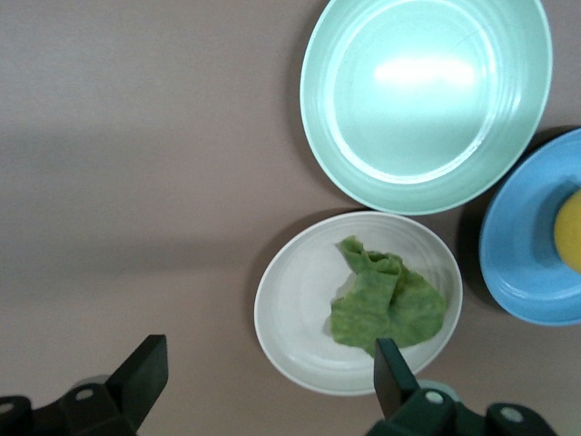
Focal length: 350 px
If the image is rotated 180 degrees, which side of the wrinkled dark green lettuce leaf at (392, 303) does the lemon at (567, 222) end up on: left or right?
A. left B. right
A
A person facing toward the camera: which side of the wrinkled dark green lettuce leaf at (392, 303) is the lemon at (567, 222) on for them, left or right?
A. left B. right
A
